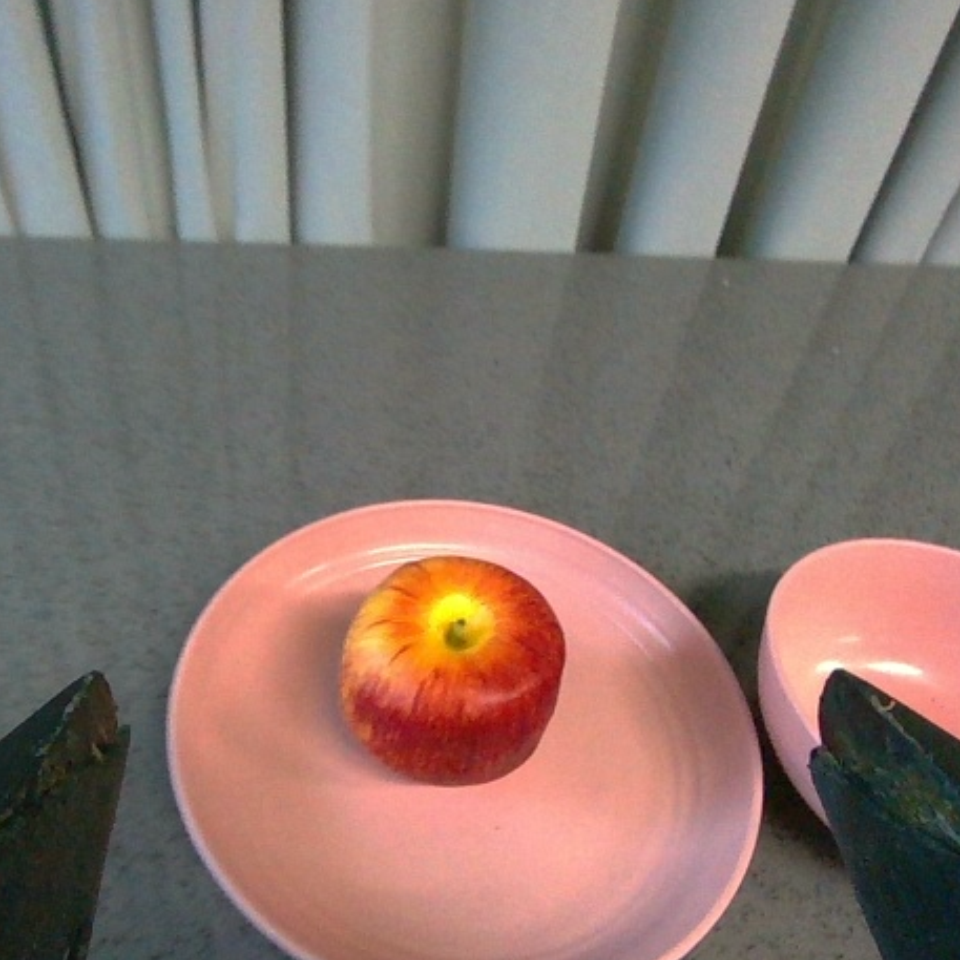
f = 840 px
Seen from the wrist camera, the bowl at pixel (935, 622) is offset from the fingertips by 8.1 inches to the right.
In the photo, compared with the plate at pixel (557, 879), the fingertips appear higher.
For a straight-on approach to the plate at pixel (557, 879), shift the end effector 1.9 inches to the right and 6.4 inches down.
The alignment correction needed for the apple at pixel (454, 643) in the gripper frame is 0.6 inches to the right and 3.5 inches down.
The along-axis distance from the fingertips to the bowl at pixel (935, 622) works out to 6.9 inches.
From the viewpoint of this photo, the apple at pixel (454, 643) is 9.8 inches away.
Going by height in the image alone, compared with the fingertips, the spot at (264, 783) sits lower.
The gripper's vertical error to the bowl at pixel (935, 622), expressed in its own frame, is 5.0 inches down.
